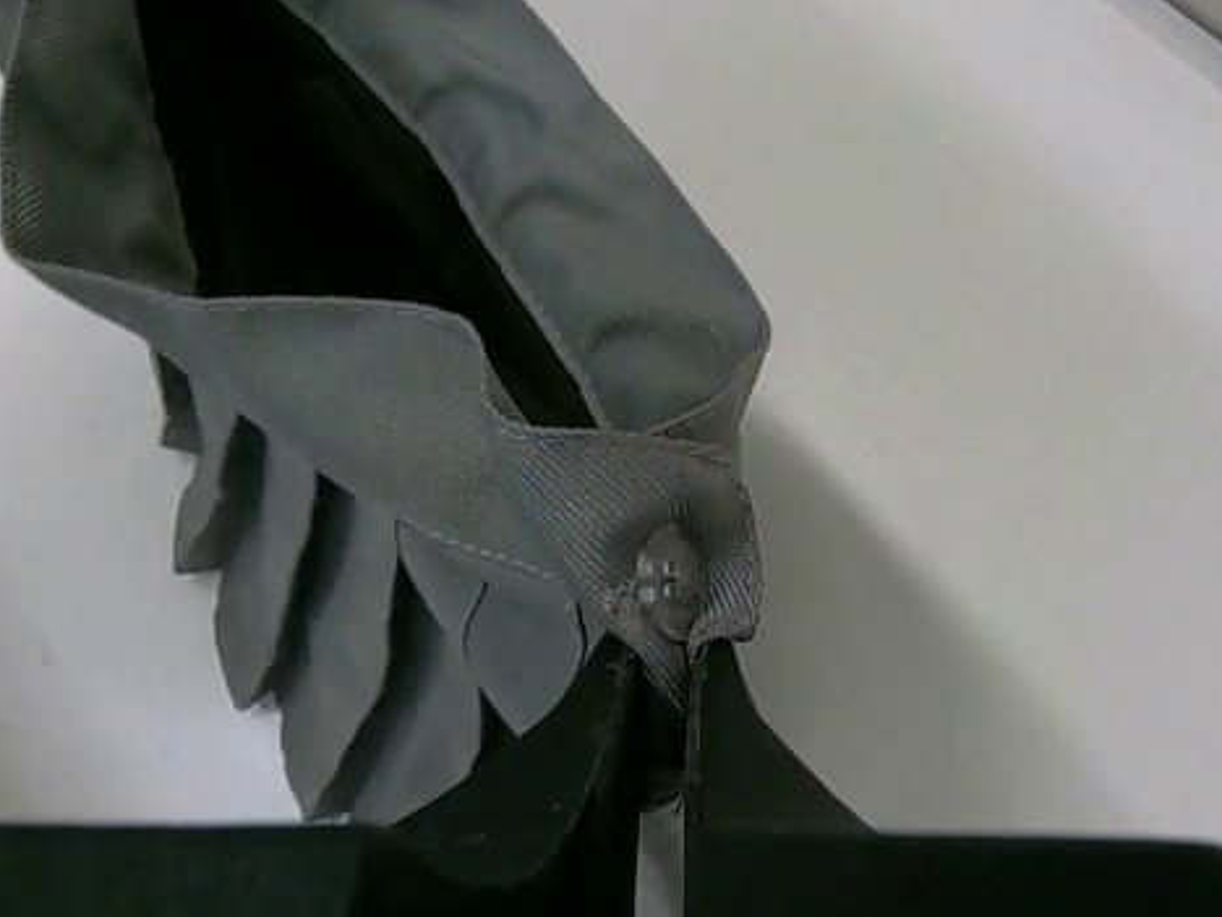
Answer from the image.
the small button at (669, 565) grasp width: 0.01 m
the small button at (669, 565) range from camera: 0.13 m
